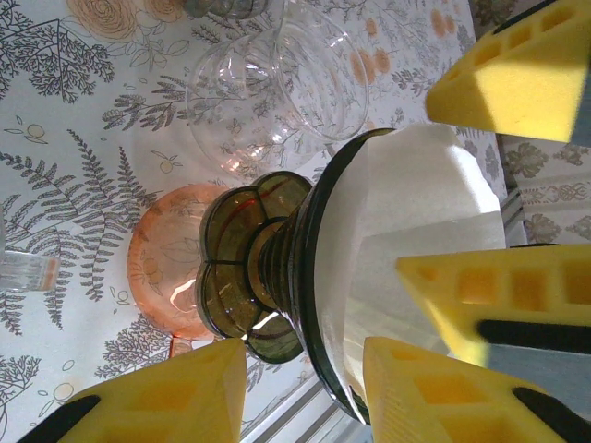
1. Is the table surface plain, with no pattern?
No, it's covered in printed ferns and flowers.
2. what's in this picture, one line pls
A gripper with yellow fingers is over a patterned tabletop holding a paper-lined cone and several pieces of translucent glassware.
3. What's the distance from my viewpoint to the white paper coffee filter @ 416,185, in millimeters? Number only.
107
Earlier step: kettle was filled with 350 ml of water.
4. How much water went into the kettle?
350 ml
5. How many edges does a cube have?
A cube has 12 edges.
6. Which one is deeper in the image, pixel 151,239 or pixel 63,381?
pixel 151,239
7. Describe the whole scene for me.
Yellow gripper fingers reach in from the edges over a table with a botanical-patterned cover. In the middle is a dark, ribbed cone holder with a white paper filter in it, next to a scalloped brownish glass dish. A clear glass vessel and a pinkish-orange translucent dish sit nearby.
